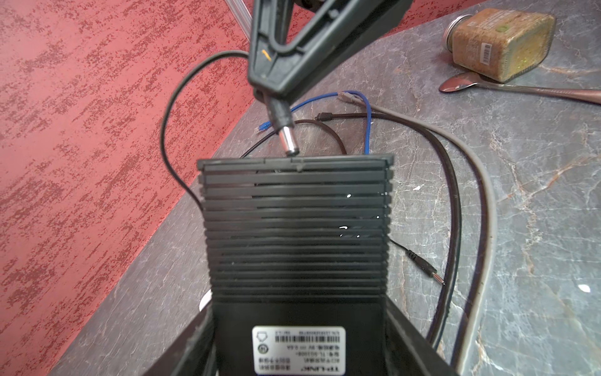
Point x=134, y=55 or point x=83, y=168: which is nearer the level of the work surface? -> It's point x=83, y=168.
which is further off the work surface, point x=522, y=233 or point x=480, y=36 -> It's point x=480, y=36.
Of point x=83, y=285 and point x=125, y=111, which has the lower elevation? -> It's point x=83, y=285.
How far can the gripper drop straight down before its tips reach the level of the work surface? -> The tips are 5in up.
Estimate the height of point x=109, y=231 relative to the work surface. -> It's 3in up.
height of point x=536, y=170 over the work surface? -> It's 0in up.
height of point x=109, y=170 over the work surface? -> It's 6in up.
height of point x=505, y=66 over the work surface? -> Its height is 1in.
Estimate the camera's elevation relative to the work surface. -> It's 8in up.
